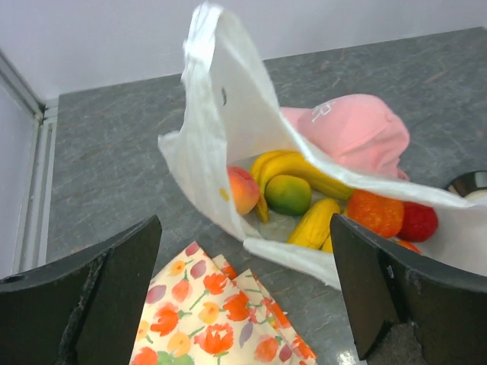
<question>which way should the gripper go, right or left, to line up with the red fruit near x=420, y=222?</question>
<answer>right</answer>
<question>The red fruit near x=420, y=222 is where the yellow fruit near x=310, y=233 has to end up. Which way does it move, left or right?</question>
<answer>right</answer>
